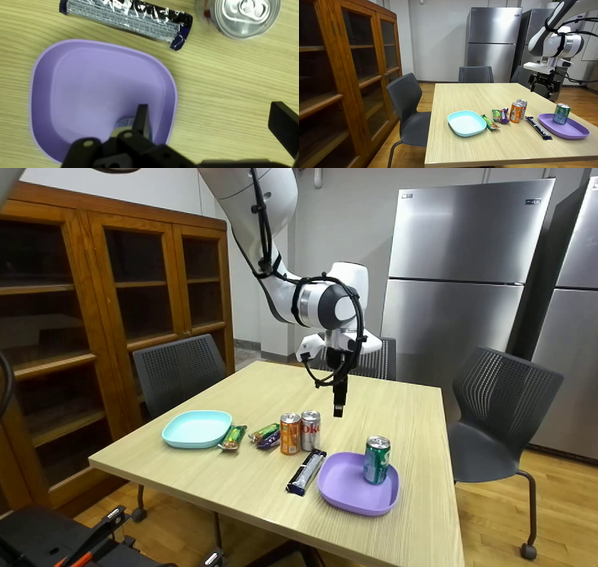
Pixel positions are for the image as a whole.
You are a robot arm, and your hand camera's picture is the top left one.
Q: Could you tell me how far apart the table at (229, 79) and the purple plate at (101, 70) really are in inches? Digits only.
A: 7
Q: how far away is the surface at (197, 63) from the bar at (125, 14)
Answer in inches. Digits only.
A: 4
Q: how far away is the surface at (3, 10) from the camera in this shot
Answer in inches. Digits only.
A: 11
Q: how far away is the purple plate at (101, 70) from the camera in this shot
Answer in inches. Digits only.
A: 12
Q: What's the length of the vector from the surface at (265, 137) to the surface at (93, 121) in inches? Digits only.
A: 10
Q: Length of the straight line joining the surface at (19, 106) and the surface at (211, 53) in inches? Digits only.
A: 11
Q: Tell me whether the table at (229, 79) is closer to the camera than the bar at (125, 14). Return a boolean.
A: False
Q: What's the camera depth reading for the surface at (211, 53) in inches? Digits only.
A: 12
